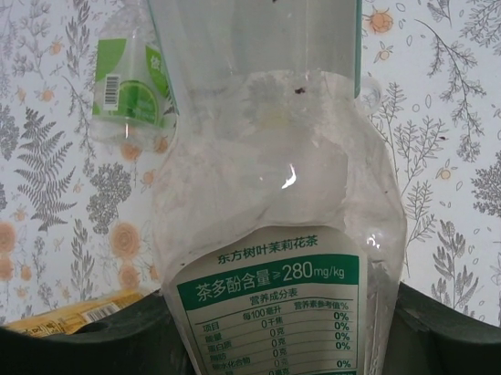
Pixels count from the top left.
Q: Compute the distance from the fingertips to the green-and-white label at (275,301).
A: 6.8 centimeters
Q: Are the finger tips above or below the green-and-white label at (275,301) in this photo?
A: above
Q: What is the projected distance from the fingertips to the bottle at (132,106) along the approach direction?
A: 21.2 centimeters
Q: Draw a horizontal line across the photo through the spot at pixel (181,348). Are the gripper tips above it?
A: yes
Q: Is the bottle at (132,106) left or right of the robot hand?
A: left
